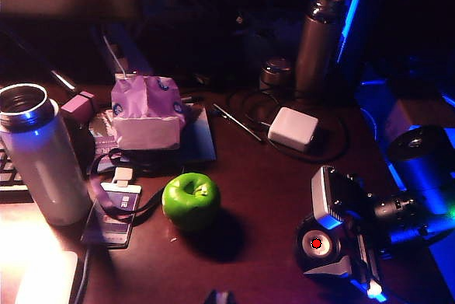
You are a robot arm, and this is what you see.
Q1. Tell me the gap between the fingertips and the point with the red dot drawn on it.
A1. 39.5 centimetres

